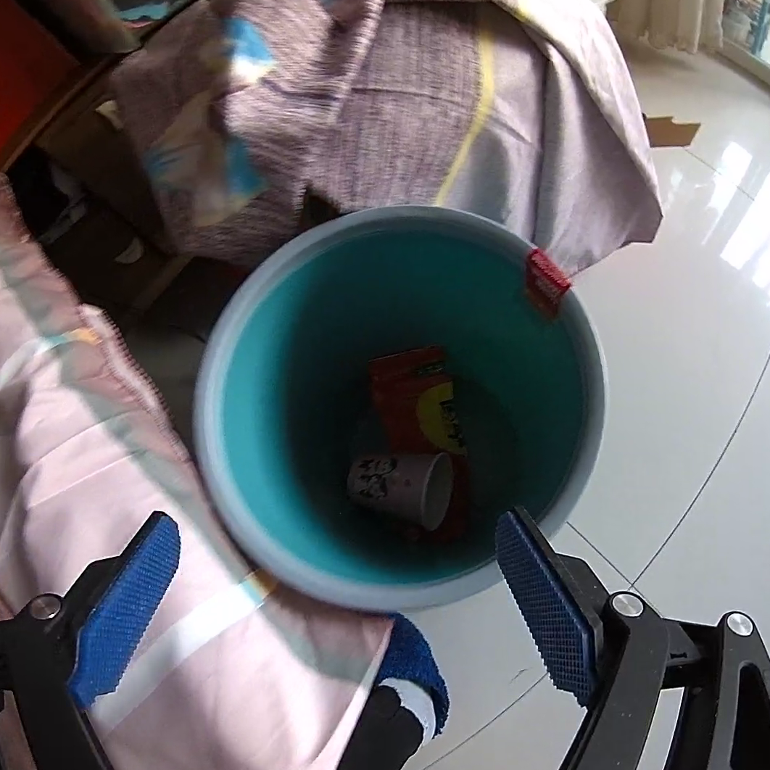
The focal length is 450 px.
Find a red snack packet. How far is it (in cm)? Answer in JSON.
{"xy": [417, 394], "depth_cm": 43.9}
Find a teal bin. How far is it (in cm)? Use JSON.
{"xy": [272, 336], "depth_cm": 31.2}
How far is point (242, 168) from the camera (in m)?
0.25
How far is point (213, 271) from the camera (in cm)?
76.8
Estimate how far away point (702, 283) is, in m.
0.57
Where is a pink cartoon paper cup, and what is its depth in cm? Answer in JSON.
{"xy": [403, 489], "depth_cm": 38.5}
